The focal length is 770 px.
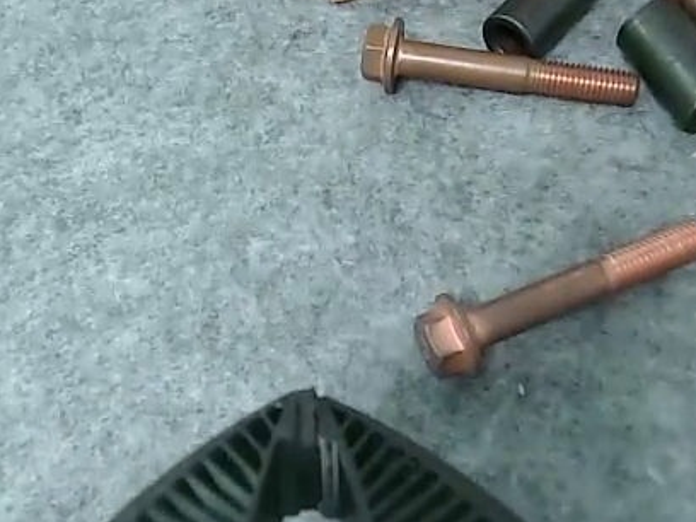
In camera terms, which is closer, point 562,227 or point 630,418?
point 630,418

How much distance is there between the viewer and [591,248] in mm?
191

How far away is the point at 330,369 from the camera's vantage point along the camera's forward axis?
185 millimetres

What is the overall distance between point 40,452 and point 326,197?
9.5cm

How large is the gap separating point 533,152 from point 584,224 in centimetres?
2.6

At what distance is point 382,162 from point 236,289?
53mm

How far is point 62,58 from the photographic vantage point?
247 millimetres

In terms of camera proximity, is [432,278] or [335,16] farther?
[335,16]

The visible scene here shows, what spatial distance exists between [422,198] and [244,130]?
0.057 metres

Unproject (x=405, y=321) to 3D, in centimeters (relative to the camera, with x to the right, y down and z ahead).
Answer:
(1.4, 1.5, 18.8)

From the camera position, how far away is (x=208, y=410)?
184mm

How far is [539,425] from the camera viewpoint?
6.76 inches

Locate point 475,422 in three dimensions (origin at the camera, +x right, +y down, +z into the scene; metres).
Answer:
(0.029, 0.037, 0.174)

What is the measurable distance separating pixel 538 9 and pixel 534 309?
88 mm

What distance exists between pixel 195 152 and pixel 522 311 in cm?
10.5

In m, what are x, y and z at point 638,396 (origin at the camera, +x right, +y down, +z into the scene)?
(0.066, 0.031, 0.172)

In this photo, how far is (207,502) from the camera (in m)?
0.101

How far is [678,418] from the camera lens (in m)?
0.169

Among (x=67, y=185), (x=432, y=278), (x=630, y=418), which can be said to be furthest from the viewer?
(x=67, y=185)

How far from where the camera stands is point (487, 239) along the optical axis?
196 mm

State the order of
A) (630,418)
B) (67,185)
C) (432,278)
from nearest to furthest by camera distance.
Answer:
(630,418), (432,278), (67,185)

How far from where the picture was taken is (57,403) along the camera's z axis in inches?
7.47
